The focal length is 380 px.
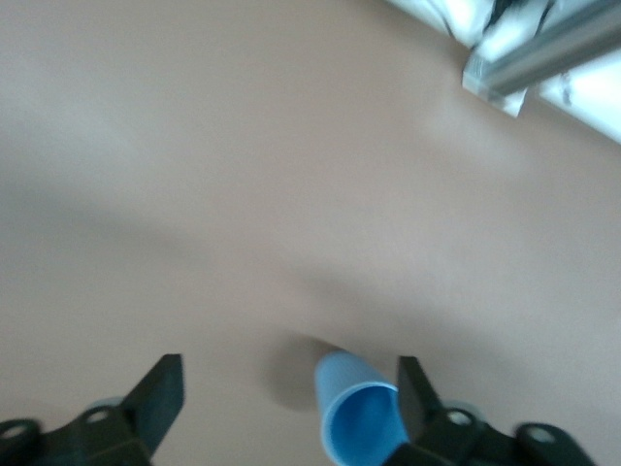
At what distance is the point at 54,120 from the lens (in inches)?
13.91

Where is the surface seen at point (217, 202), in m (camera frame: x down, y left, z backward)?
(-0.035, 0.098, -0.384)

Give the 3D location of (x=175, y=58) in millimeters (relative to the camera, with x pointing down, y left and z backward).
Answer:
(-175, 136, -366)

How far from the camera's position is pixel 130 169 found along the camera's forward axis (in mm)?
368

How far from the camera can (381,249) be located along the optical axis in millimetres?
416

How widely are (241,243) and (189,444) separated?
222 millimetres

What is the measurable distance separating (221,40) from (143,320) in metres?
0.29

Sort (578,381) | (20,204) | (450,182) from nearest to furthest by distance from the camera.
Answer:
(20,204)
(450,182)
(578,381)

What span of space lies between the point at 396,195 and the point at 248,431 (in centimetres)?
30.4

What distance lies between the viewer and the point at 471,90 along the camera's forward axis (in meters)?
0.42

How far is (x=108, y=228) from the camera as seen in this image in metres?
0.37

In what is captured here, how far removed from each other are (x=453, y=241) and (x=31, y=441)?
0.41m

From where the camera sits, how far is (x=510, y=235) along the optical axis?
0.43m

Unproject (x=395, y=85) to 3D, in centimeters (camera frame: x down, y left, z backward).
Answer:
(-16.3, -8.8, -40.4)

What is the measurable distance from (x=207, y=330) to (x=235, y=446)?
0.438 feet

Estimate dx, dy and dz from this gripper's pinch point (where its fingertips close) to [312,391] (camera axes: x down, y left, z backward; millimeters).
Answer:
(109, -10, -252)

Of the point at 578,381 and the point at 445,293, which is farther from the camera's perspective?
the point at 578,381

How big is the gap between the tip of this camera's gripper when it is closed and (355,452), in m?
0.21

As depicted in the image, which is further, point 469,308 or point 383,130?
point 469,308

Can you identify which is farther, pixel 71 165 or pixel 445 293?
pixel 445 293

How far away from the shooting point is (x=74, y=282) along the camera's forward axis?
0.37 meters

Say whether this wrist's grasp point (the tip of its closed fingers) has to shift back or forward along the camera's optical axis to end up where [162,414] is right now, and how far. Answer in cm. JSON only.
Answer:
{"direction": "back", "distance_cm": 3.2}

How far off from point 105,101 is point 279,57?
176 mm

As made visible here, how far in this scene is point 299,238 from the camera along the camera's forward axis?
40.0 cm

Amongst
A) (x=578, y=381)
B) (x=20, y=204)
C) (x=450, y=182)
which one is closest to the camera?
(x=20, y=204)

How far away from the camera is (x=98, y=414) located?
0.353 ft

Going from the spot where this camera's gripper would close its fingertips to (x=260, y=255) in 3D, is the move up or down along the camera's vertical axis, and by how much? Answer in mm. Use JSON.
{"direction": "up", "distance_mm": 43}
